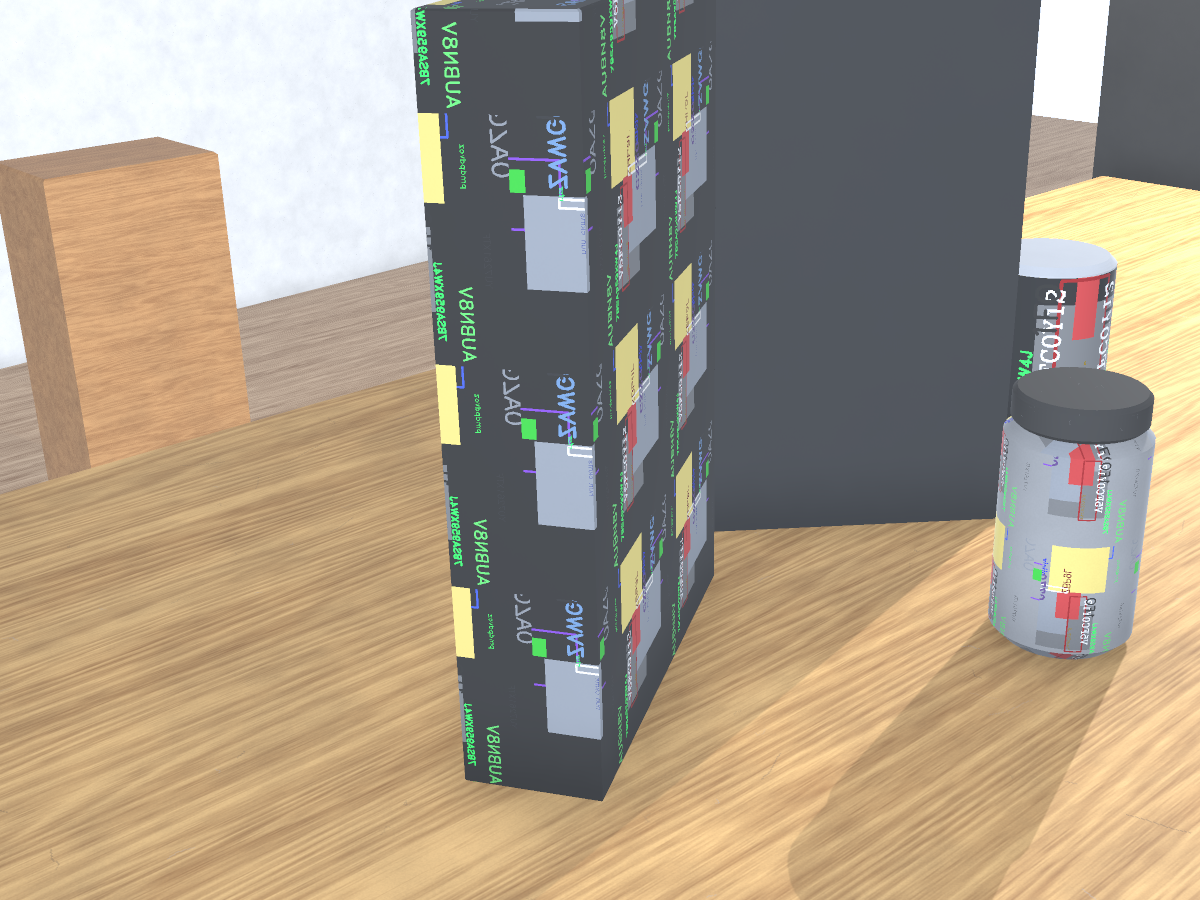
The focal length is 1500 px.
Guess how far the box @ (570,363) is from the lens. In centimetres, please. Digits only. 50.0
What distance separates the point at (1078,132) from the camera in centimetres? Digits only. 541.6
Guess how far the point at (660,633) is from the lens. In centimetres, please. Digits only. 63.3
Which is nearest the camera out of the point at (886,351) and the jar @ (1071,511)? jar @ (1071,511)
